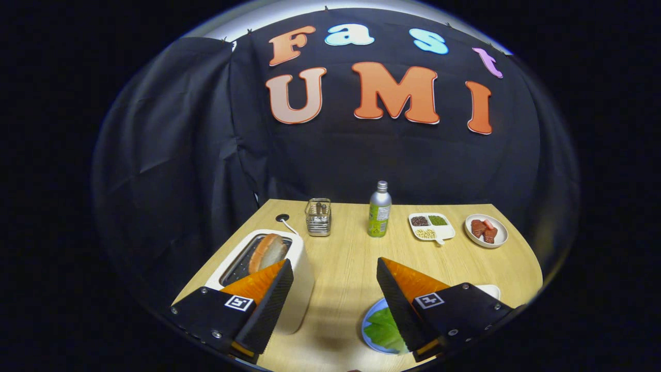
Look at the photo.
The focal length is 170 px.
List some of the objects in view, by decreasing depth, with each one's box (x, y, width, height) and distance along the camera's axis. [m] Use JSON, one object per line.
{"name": "orange letter", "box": [266, 68, 60, 56], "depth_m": 0.685}
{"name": "metal wire basket", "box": [305, 198, 27, 38], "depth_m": 0.516}
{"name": "orange letter", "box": [352, 62, 87, 62], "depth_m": 0.476}
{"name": "white divided dish", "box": [408, 212, 47, 33], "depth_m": 0.464}
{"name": "green silver bottle", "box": [368, 181, 24, 56], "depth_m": 0.450}
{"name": "white divided dish", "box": [205, 229, 109, 105], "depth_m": 0.214}
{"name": "bread slice", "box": [248, 234, 40, 40], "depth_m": 0.206}

